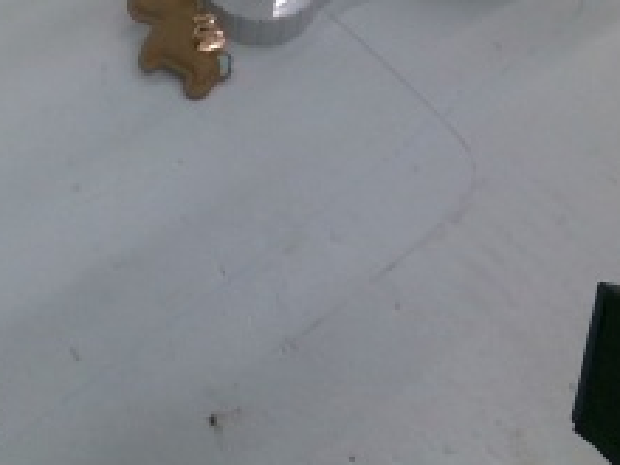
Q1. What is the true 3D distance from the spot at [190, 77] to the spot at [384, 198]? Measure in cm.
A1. Roughly 10.1 cm

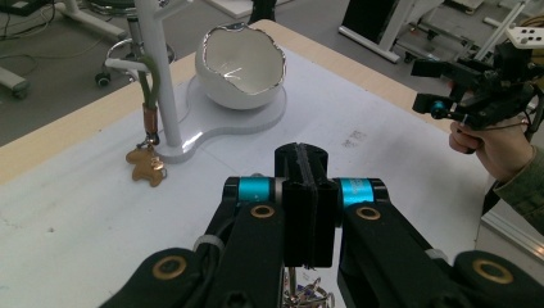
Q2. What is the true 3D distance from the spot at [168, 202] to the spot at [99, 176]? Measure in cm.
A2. Roughly 9.6 cm

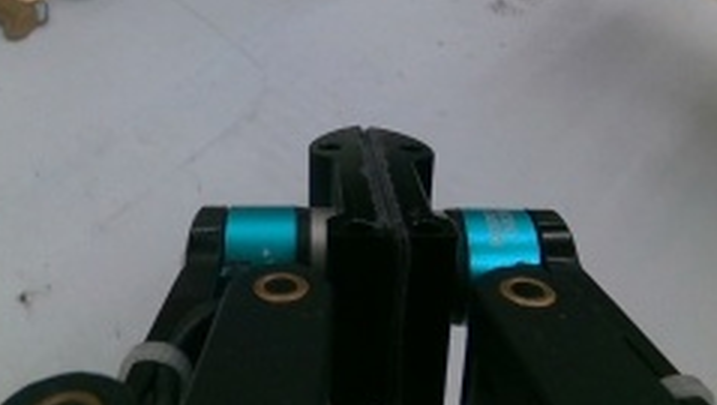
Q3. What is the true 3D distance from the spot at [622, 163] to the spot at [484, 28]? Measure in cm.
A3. Roughly 11.6 cm

